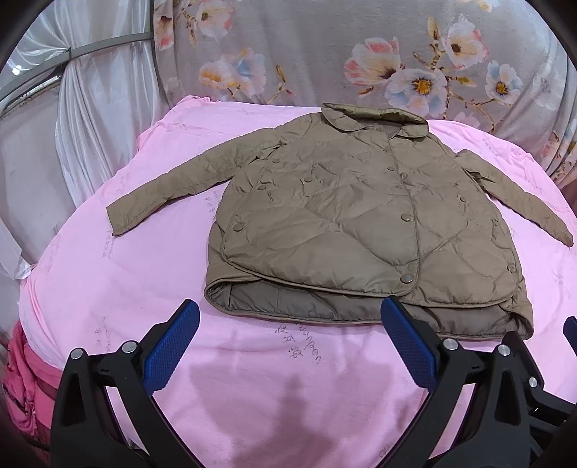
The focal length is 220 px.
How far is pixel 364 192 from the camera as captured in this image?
280mm

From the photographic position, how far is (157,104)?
59.0 centimetres

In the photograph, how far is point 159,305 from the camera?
21.5 cm

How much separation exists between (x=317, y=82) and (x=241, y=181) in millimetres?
494

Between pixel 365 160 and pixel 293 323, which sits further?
pixel 365 160

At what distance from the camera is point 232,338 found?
0.191 m

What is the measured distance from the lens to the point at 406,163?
0.385 meters

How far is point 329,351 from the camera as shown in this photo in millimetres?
178

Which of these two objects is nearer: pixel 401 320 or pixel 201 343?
pixel 401 320

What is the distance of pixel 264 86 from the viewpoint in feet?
2.105

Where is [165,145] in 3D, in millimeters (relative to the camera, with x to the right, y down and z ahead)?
(-352, -250, 531)

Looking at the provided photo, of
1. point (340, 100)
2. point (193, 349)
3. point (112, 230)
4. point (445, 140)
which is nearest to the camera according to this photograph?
point (193, 349)

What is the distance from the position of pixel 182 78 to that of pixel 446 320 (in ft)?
3.299

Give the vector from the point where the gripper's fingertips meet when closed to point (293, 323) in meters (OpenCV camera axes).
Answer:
(0.004, 0.051, 0.066)

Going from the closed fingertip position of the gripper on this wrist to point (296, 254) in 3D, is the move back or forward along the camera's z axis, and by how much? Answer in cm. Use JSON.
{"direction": "forward", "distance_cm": 8.8}

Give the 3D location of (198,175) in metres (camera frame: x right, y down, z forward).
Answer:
(-0.178, -0.113, 0.404)

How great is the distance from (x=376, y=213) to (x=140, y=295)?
0.306 meters

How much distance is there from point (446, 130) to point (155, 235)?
0.825 meters

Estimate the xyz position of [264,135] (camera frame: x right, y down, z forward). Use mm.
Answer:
(-55, -226, 479)

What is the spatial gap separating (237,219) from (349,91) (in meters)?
0.591

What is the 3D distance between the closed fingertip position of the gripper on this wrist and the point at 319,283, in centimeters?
7.2

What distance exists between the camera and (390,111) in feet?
1.510

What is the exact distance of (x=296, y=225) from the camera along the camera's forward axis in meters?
0.258

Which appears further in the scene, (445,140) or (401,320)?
(445,140)

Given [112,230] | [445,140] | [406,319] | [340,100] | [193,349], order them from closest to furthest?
[406,319]
[193,349]
[112,230]
[445,140]
[340,100]

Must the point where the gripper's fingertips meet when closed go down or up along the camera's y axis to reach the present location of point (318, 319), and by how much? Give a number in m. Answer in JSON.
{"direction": "down", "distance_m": 0.042}

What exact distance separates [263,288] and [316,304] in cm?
5.4
